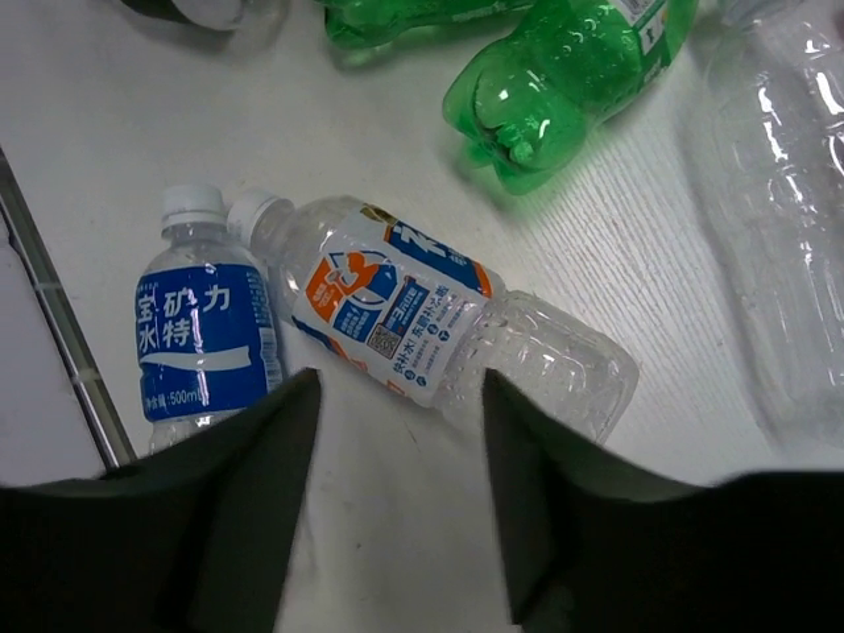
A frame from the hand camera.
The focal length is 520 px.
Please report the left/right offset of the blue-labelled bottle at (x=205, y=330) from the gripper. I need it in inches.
4 in to the left
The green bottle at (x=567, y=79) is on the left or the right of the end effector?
right
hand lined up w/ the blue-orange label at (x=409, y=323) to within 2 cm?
nope
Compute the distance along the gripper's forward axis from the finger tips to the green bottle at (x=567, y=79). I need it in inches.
approx. 5 in
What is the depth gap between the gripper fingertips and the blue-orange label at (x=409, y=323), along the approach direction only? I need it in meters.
approx. 0.05 m
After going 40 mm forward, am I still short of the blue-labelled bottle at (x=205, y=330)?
yep
